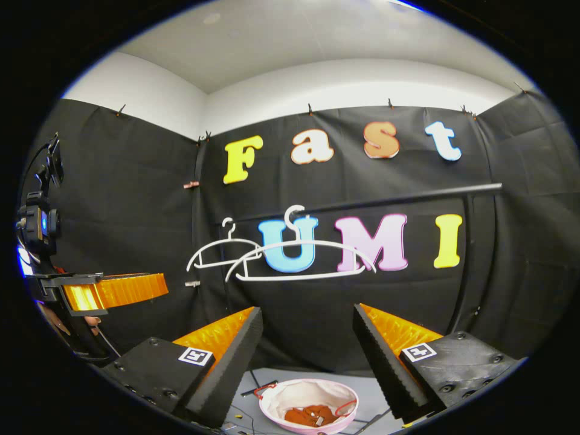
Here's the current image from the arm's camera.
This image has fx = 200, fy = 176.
(1) I'd like the distance from the camera to the spot at pixel 370,104. Answer in a sentence.
Solution: It's roughly 35.5 inches from the lens.
(2) I'd like the distance from the camera to the spot at pixel 199,160. Answer in a sentence.
Solution: It's roughly 47.3 inches from the lens.
(3) I'd like the distance from the camera to the spot at pixel 339,347. Answer in a sentence.
Solution: It's roughly 30.3 inches from the lens.
(4) I'd like the distance from the camera to the spot at pixel 410,149. Answer in a sentence.
Solution: It's roughly 31.1 inches from the lens.
(5) I'd like the distance from the camera to the spot at pixel 456,234. Answer in a sentence.
Solution: It's roughly 25.4 inches from the lens.
